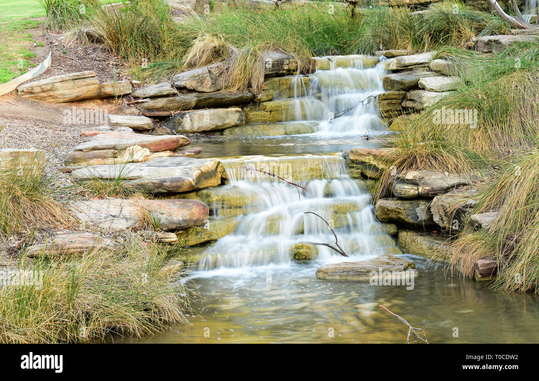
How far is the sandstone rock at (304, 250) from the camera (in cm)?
518.0
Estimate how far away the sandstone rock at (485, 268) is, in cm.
437.5
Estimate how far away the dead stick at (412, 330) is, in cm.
338.3
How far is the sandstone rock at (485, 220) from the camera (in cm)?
455.5
